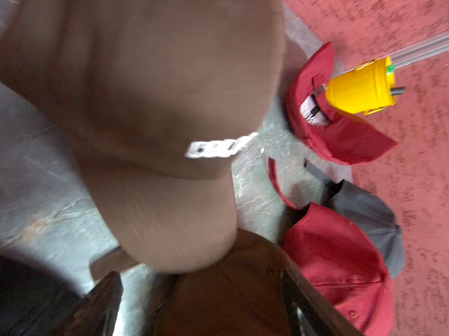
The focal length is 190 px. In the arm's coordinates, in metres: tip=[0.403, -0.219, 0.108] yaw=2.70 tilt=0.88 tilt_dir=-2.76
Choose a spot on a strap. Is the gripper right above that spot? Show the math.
Strap: pixel (273, 176)
Spot straight below the gripper: (139, 247)
Error right in the picture: about 0.216 m
Error up in the picture: about 0.068 m
Picture right, in the arm's axes = (cos(yaw), sin(yaw)) = (cos(2.70), sin(2.70)) = (-0.904, 0.427)
Picture up, in the arm's axes = (-sin(yaw), cos(yaw)) = (-0.427, -0.904)
Move = error right * picture right + error up * picture up = 0.216 * (-0.904, 0.427) + 0.068 * (-0.427, -0.904) = (-0.224, 0.031) m
New position = tip + move = (0.403, -0.219) + (-0.224, 0.031) = (0.179, -0.188) m
Length of the move = sqrt((-0.224)^2 + 0.031^2) = 0.226 m
Lined up (within 0.02 m)? 0.226 >= 0.02, so no
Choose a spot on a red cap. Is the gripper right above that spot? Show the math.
Red cap: pixel (345, 142)
Spot straight below the gripper: (139, 247)
Error right in the picture: about 0.346 m
Error up in the picture: about 0.128 m
Picture right, in the arm's axes = (cos(yaw), sin(yaw)) = (cos(2.70), sin(2.70)) = (-0.904, 0.427)
Picture up, in the arm's axes = (-sin(yaw), cos(yaw)) = (-0.427, -0.904)
Move = error right * picture right + error up * picture up = 0.346 * (-0.904, 0.427) + 0.128 * (-0.427, -0.904) = (-0.367, 0.032) m
New position = tip + move = (0.403, -0.219) + (-0.367, 0.032) = (0.036, -0.187) m
Length of the move = sqrt((-0.367)^2 + 0.032^2) = 0.368 m
Lined up (within 0.02 m)? 0.368 >= 0.02, so no
